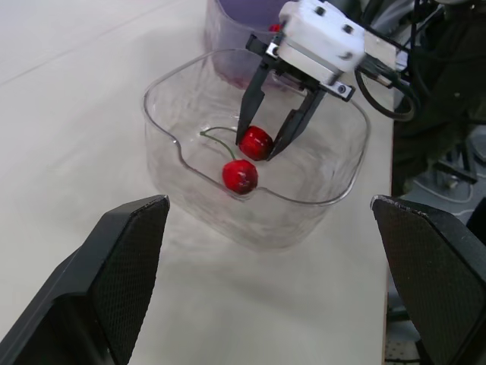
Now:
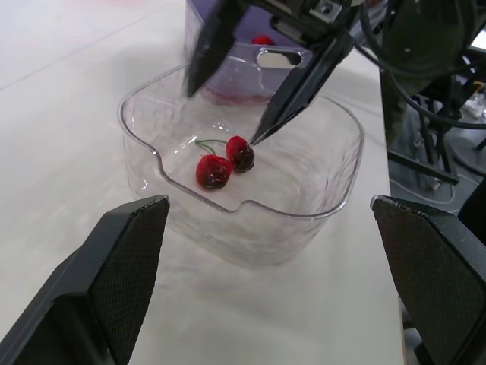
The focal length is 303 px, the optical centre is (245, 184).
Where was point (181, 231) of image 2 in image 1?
[195, 214]
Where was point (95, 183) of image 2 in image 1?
[118, 166]
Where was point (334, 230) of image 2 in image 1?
[339, 218]
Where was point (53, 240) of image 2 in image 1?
[81, 216]
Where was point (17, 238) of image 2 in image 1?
[50, 212]
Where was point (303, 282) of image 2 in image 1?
[307, 265]
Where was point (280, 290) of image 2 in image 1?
[285, 271]
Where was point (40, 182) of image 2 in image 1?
[70, 163]
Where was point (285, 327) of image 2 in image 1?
[287, 303]
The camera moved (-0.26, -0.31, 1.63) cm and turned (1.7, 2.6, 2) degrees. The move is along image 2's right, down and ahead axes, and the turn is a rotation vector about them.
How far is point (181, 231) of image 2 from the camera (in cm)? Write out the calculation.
In image 1: (195, 214)
Lens distortion: small
With the camera's turn undone = (195, 214) rotated by (-1.7, -2.6, -2) degrees = (182, 225)
Disparity in y = 225 - 231 = -6 px, too small to triangulate
Depth by eye: about 22.1 cm
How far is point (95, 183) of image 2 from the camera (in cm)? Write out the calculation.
In image 1: (118, 166)
Lens distortion: small
With the camera's turn undone = (118, 166) rotated by (-1.7, -2.6, -2) degrees = (101, 180)
Disparity in x = 101 - 95 = 6 px, too small to triangulate
Depth by eye: about 23.0 cm
